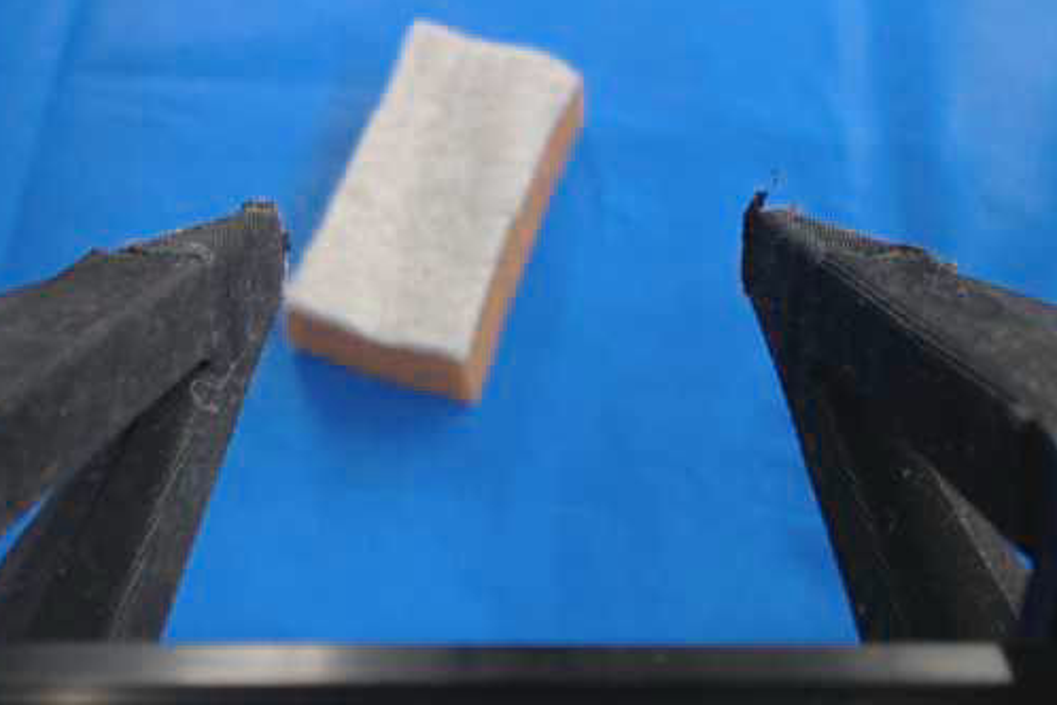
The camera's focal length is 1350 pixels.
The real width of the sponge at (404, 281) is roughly 6 cm.
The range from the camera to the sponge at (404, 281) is 37 cm.
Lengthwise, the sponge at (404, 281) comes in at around 11 cm.
